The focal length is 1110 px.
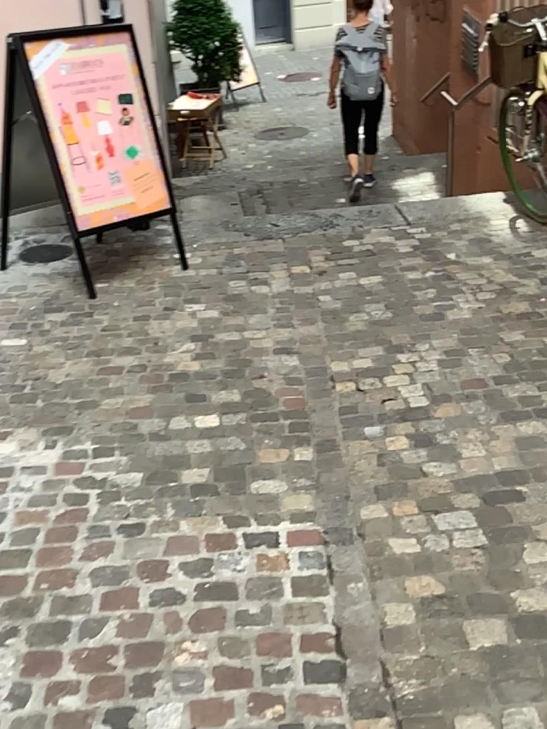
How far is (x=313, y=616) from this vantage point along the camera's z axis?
103 inches

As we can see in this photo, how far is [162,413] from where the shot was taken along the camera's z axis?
3.71m

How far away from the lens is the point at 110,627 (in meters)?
2.62

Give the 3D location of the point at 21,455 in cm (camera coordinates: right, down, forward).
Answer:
(-78, 28, 346)

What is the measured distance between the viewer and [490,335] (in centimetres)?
420

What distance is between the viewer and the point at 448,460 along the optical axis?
329 centimetres

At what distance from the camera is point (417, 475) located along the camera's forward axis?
3.22 meters

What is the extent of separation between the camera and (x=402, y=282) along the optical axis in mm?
4869

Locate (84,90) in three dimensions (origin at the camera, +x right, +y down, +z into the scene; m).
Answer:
(-0.84, -1.21, 4.90)

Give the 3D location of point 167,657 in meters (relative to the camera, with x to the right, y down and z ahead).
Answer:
(-0.24, 0.66, 2.50)

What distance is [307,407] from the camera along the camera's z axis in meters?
3.70

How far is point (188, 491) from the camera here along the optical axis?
3212mm
